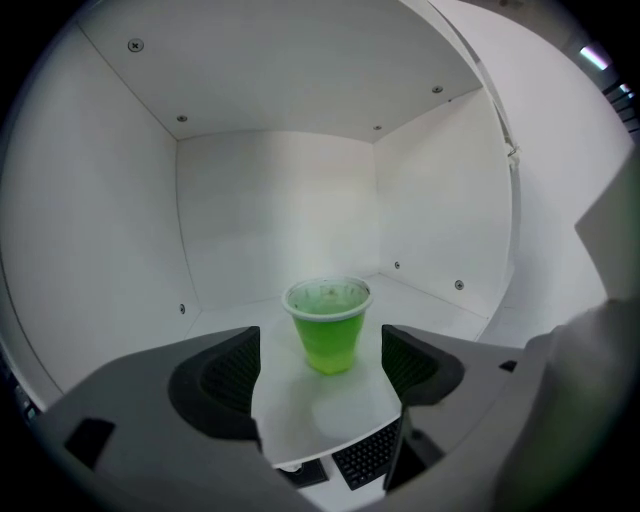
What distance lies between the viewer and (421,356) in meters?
0.044

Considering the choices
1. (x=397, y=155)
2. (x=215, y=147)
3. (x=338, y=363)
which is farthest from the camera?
(x=397, y=155)

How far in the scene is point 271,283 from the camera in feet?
0.868

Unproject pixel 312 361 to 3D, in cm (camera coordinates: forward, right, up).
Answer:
(11.9, -0.8, -9.7)

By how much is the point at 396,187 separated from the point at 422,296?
7.99 inches

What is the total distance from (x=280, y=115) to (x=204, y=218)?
20.2 cm

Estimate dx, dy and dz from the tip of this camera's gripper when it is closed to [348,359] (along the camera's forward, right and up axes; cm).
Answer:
(0.4, 1.6, -3.8)

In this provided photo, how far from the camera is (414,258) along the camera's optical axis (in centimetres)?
24.9

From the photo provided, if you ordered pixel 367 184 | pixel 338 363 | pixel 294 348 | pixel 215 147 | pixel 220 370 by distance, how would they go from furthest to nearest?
pixel 367 184 → pixel 215 147 → pixel 294 348 → pixel 338 363 → pixel 220 370

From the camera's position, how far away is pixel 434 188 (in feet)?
0.616

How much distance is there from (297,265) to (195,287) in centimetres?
19.0

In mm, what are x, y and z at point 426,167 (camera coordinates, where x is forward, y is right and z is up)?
(190, 166, 137)

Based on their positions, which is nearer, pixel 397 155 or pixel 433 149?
pixel 433 149

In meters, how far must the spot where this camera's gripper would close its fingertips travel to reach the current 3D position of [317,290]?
0.036

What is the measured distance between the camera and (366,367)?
0.120 meters

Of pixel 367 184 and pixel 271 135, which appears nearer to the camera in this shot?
pixel 271 135

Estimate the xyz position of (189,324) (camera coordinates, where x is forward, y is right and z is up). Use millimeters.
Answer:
(177, -204, -109)

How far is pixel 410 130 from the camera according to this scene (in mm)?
190

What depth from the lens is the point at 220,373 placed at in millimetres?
43

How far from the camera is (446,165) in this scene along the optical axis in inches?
6.29

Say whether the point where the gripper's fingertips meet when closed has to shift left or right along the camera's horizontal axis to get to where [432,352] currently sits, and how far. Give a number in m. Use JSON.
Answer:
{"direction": "right", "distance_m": 0.033}

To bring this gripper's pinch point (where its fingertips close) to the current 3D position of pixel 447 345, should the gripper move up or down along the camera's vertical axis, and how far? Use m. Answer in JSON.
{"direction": "up", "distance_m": 0.017}

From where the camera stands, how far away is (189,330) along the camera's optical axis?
171 mm

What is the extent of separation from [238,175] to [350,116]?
0.206 m

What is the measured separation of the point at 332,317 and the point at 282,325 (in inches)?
5.28
